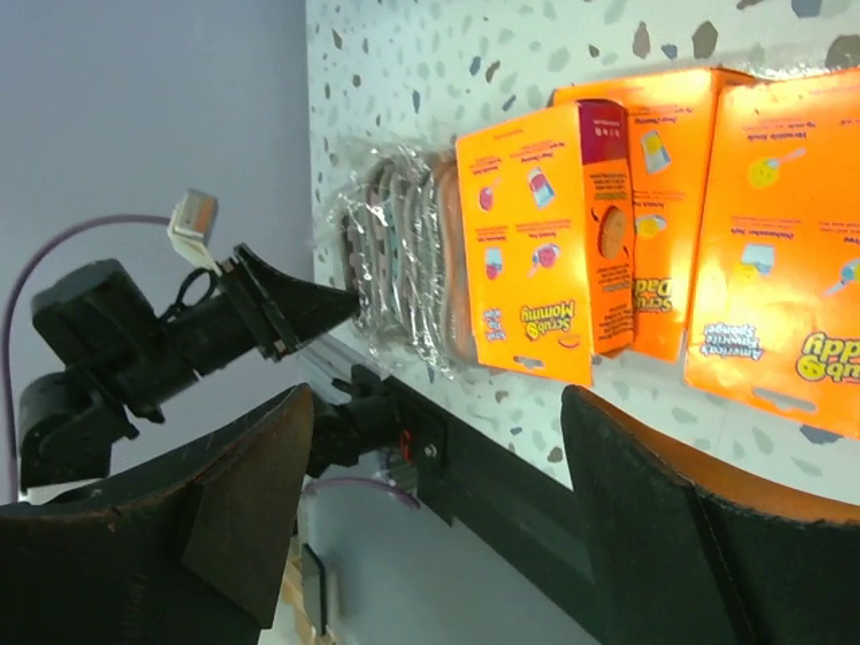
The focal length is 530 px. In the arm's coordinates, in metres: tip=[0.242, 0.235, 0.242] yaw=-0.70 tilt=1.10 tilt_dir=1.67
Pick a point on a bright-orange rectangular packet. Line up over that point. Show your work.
Bright-orange rectangular packet: pixel (774, 325)
Spot straight below the gripper: (751, 321)
Gap right in the picture ≈ 0.011 m
Gap up in the picture ≈ -0.001 m
Picture right, in the arm's axes = (cos(yaw), sin(yaw)) = (cos(-0.70), sin(-0.70)) = (0.765, -0.644)
Picture up, in the arm's axes = (-sin(yaw), cos(yaw)) = (0.644, 0.765)
Move = gap right · picture right + gap up · picture up = 0.011 · (0.765, -0.644) + (-0.001) · (0.644, 0.765) = (0.008, -0.008) m
Goal = tip + move = (0.242, 0.235) + (0.008, -0.008) = (0.250, 0.227) m
Distance to move = √(0.008² + (-0.008)²) = 0.011 m
Already lined up (within 0.02 m)? 0.011 < 0.02, so yes
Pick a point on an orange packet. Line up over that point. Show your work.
Orange packet: pixel (544, 175)
Spot straight below the gripper: (751, 321)
Gap right in the picture ≈ -0.093 m
Gap up in the picture ≈ 0.072 m
Picture right, in the arm's axes = (cos(yaw), sin(yaw)) = (cos(-0.70), sin(-0.70)) = (0.765, -0.644)
Picture up, in the arm's axes = (-sin(yaw), cos(yaw)) = (0.644, 0.765)
Move = gap right · picture right + gap up · picture up = -0.093 · (0.765, -0.644) + 0.072 · (0.644, 0.765) = (-0.025, 0.115) m
Goal = tip + move = (0.242, 0.235) + (-0.025, 0.115) = (0.217, 0.350) m
Distance to move = √((-0.025)² + 0.115²) = 0.118 m
Already lined up (within 0.02 m)? 0.118 ≥ 0.02, so no
